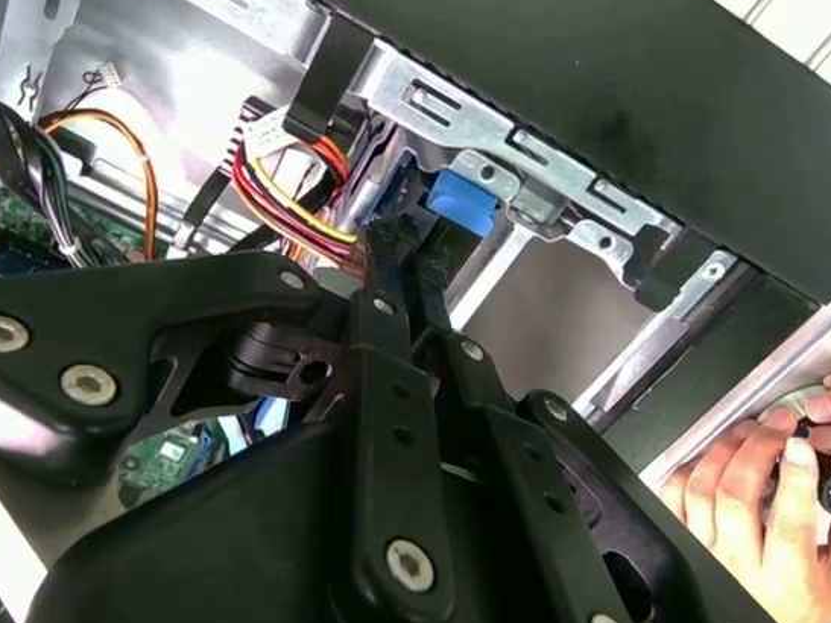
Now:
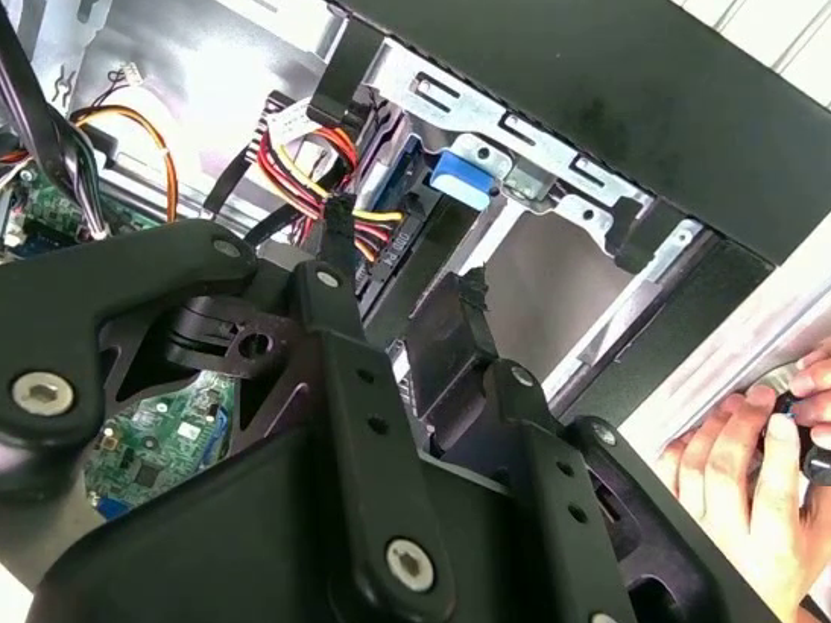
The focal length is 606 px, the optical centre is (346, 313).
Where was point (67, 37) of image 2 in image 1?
[33, 34]
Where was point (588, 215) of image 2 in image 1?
[605, 243]
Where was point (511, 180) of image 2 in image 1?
[518, 201]
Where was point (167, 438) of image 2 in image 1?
[150, 458]
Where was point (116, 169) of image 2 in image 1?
[93, 176]
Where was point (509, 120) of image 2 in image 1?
[518, 136]
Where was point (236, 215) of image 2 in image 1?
[221, 225]
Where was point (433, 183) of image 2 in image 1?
[430, 204]
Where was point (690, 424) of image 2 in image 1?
[699, 449]
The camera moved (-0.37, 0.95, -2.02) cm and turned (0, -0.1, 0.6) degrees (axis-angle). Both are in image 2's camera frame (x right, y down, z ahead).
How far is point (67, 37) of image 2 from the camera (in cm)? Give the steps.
Same point in image 1: (33, 34)
Lens distortion: small
Without the rotation = (33, 34) rotated by (0, 0.1, -0.6) degrees = (31, 38)
Shift in x = 31 - 67 = -36 px
Pixels from centre = 31 - 346 = -315 px
Depth = (focal length * move right - pixels from centre * move ahead) / shift = (606 * (-0.37) - (-315) * (-2.02)) / (-36) = (-224.22 - 636.3) / (-36) = -860.52 / (-36) = 23.9 cm
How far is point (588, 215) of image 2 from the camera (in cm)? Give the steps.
Same point in image 1: (605, 243)
Lens distortion: small
Without the rotation = (605, 243) rotated by (0, 0.1, -0.6) degrees = (606, 240)
Shift in y = 240 - 215 = 25 px
Pixels from centre = 240 - 313 = -73 px
Depth = (focal length * move down - pixels from centre * move ahead) / shift = (606 * 0.95 - (-73) * (-2.02)) / 25 = (575.7 - 147.46) / 25 = 428.24 / 25 = 17.1 cm
